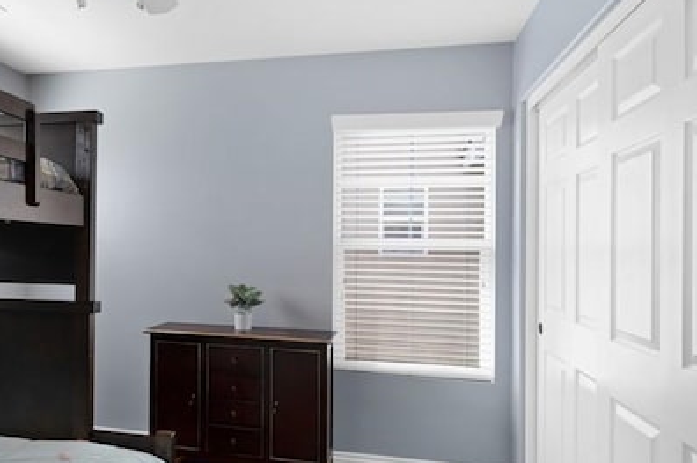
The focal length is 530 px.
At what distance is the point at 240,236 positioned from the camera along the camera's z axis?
10.9 ft

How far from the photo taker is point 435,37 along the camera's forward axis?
3.12 m

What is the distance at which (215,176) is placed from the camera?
11.0 ft

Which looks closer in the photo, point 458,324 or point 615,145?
point 615,145

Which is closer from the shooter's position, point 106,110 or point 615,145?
point 615,145

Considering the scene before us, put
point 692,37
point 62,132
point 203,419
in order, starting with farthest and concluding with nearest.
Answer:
point 203,419 > point 62,132 > point 692,37

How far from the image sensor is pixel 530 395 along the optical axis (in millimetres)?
2871

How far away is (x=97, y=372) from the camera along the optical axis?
11.0 feet

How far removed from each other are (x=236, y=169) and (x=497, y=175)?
157 centimetres

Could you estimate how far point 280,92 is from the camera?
3.33 m

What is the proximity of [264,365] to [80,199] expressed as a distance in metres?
1.36

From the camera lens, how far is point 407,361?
3269 millimetres

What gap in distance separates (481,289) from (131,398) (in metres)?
2.35

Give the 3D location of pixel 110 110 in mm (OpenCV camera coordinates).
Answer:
(-1651, -842, 3432)

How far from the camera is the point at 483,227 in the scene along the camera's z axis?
3274 millimetres

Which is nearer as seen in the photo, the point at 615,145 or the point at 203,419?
the point at 615,145

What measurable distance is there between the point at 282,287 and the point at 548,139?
1679 mm

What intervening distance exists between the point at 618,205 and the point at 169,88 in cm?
271

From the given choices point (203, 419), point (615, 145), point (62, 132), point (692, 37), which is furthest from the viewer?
point (203, 419)

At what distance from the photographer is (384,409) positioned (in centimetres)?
322

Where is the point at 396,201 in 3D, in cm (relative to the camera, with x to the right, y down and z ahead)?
(27, -18, 330)

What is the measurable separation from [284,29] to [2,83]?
1.96m

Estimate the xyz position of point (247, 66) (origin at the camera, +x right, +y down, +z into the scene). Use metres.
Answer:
(-0.67, -1.07, 3.36)
